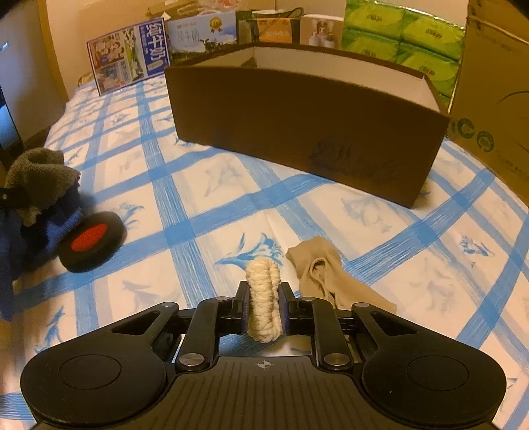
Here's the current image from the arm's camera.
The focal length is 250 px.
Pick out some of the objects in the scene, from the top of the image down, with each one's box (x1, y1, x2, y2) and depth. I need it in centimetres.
green tissue pack: [341, 28, 399, 62], 39.3 cm
green tissue pack: [396, 42, 459, 97], 31.2 cm
brown open box: [165, 43, 449, 207], 20.3 cm
black round object: [58, 212, 126, 273], 21.2 cm
beige cloth: [286, 236, 396, 314], 19.2 cm

